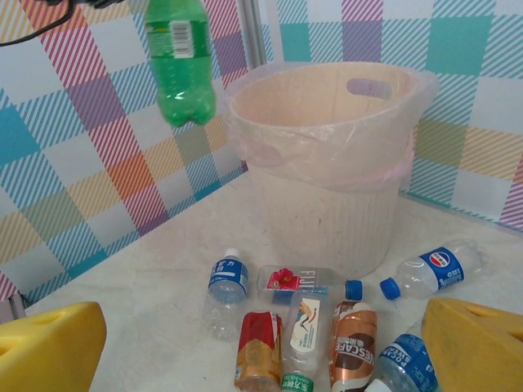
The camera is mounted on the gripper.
> Which answer, right or left, is the mistaken side of the gripper where the green bottle at pixel x=176, y=24 sits in the camera view?
right
> Does hugging the left side of the frame give less or more clearance from the green bottle at pixel x=176, y=24 than hugging the right side?
less
